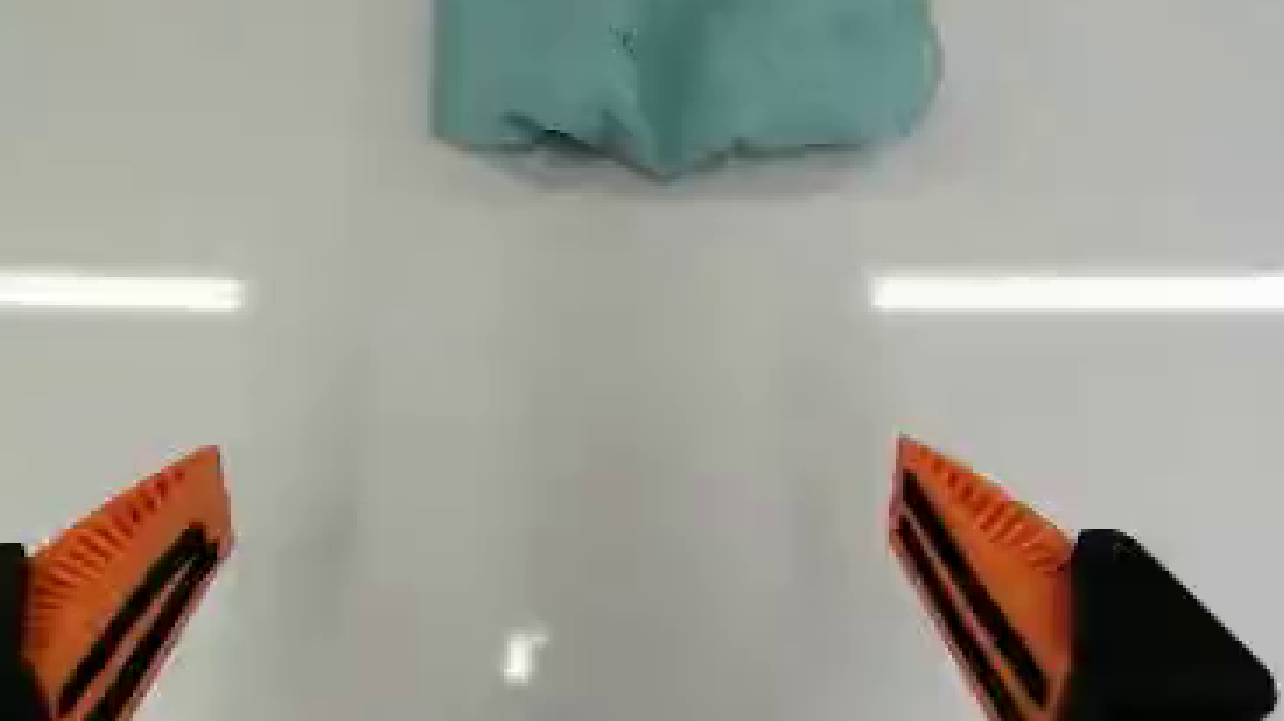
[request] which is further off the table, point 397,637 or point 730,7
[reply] Point 730,7 is higher.
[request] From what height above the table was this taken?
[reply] The camera is at 28.4 centimetres.
